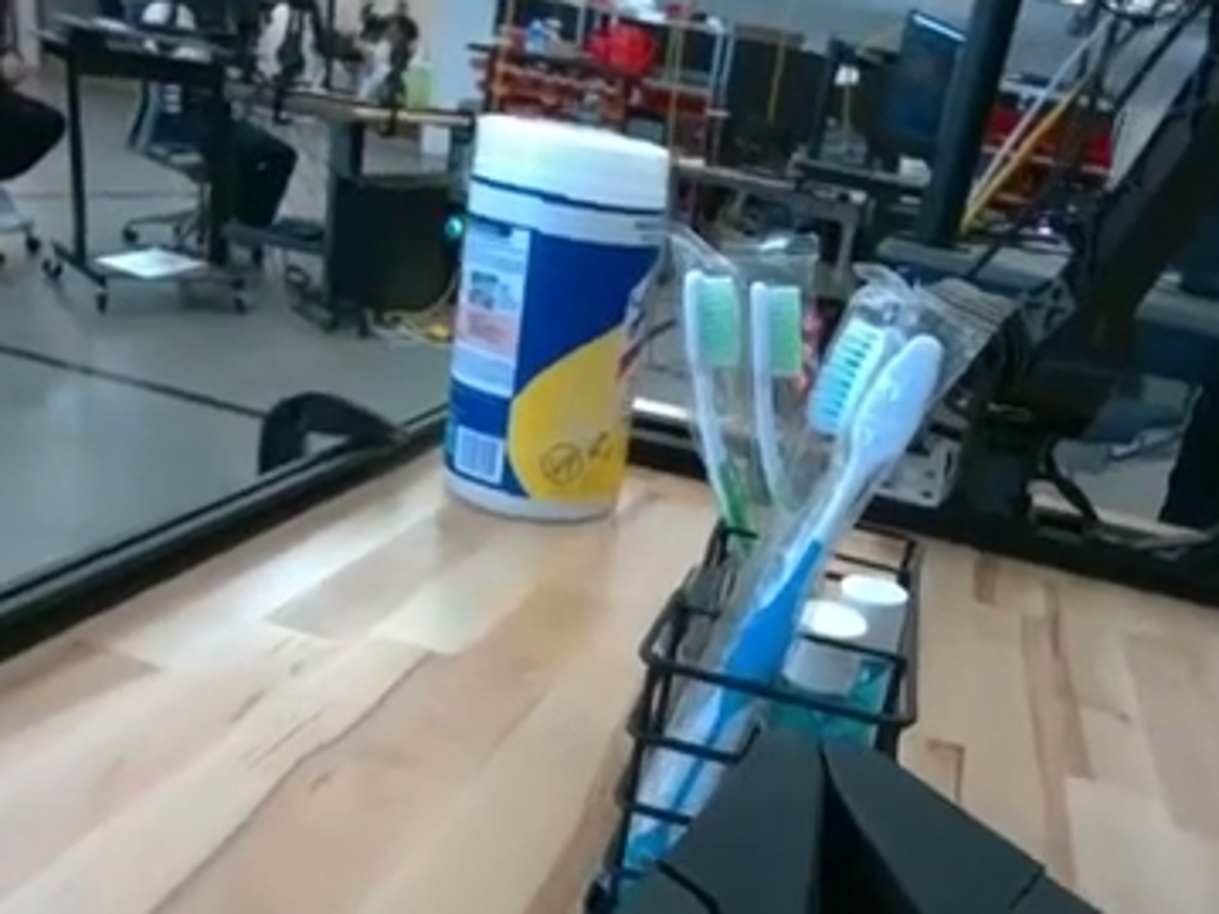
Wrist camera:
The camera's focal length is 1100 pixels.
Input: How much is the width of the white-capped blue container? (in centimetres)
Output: 11.1
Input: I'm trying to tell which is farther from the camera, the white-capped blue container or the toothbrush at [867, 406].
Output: white-capped blue container
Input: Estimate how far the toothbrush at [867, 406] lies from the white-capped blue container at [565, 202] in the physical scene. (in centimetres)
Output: 39.0
